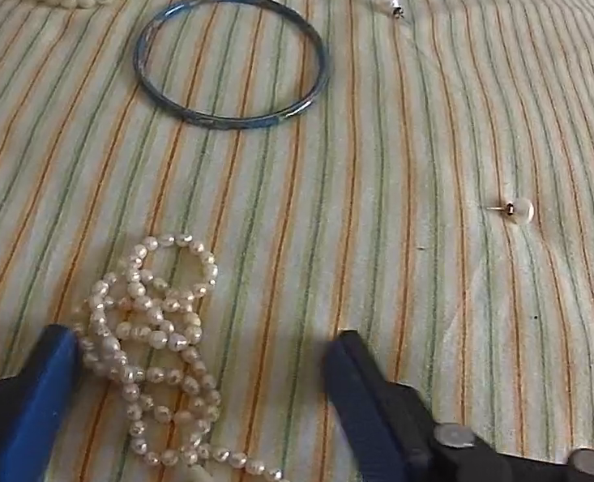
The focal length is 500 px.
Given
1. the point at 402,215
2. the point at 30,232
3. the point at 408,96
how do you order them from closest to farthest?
1. the point at 30,232
2. the point at 402,215
3. the point at 408,96

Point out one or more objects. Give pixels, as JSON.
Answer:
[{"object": "heaped pearl necklace", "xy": [168, 347]}]

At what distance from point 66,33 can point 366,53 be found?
0.115m

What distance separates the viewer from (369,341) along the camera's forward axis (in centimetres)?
12.9

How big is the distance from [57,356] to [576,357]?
0.472ft

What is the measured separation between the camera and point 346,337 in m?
0.113

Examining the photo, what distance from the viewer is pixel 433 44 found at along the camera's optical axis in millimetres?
191

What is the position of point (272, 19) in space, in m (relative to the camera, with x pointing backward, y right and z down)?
(-0.181, -0.007, -0.086)

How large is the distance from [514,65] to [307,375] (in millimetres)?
163

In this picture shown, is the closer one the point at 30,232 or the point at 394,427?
the point at 394,427

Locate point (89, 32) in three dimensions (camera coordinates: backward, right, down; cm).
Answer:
(-16.4, -7.6, -7.8)

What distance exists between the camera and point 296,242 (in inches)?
5.44

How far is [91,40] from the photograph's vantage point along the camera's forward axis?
16.2 centimetres

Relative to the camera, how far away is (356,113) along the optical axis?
0.165 metres

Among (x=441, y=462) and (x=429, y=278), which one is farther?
(x=429, y=278)

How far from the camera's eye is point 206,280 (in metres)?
0.128

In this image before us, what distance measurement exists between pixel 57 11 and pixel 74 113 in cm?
6.0

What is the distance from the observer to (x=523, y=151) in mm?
173
